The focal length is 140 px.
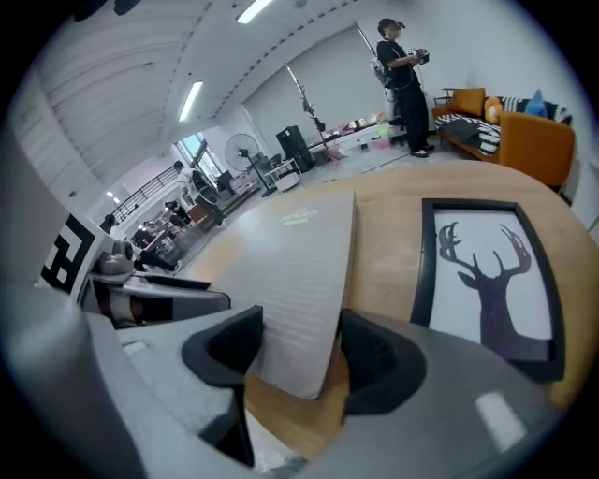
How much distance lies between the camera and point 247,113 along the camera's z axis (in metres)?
3.119

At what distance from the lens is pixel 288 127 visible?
2.482 metres

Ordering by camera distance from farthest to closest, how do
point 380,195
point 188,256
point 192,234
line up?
point 192,234
point 188,256
point 380,195

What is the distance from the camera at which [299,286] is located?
10.9 centimetres

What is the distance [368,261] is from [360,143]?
336.9 cm

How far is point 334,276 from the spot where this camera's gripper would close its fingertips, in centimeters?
4.1

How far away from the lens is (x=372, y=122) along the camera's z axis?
2302 mm

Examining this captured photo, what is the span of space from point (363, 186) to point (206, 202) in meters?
3.015

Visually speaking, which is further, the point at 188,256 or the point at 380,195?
the point at 188,256

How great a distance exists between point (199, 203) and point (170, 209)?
317.1 centimetres

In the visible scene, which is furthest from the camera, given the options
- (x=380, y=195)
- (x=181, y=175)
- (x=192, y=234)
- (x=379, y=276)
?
(x=192, y=234)

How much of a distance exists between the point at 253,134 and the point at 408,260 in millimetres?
4837

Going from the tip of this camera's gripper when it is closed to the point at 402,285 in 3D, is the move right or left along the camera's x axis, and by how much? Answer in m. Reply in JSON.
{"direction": "right", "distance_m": 0.109}

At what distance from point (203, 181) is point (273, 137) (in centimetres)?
242.6

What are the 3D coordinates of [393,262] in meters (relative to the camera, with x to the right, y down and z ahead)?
(0.106, 0.026, 0.143)

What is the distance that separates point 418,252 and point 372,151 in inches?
113.73

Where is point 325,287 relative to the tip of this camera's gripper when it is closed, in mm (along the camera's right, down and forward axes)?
(25, -17, -4)

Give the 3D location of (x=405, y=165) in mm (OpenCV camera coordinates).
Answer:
(1183, -846, 1263)

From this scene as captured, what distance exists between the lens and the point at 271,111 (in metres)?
2.932

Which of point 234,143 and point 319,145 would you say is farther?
point 319,145

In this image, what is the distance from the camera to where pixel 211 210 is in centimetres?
256.6

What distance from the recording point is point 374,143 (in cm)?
204.0

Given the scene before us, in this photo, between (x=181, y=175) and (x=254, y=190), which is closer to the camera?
(x=181, y=175)

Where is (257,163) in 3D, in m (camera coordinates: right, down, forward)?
(-1.206, -2.161, 3.588)

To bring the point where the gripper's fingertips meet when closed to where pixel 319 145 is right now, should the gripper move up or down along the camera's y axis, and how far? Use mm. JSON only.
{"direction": "up", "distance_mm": 2456}

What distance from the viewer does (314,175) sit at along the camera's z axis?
2514mm

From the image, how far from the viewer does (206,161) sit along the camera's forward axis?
530.2cm
